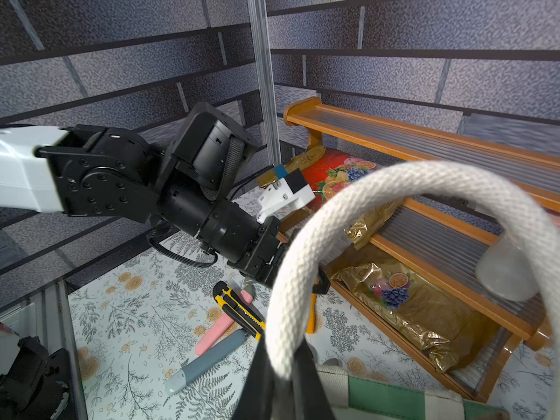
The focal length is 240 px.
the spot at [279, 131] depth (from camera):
823 mm
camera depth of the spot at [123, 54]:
525 mm
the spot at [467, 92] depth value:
412 mm
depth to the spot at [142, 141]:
238 mm
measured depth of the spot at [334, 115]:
474 mm
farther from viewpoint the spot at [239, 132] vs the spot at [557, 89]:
the spot at [557, 89]
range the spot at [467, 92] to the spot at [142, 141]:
513 mm
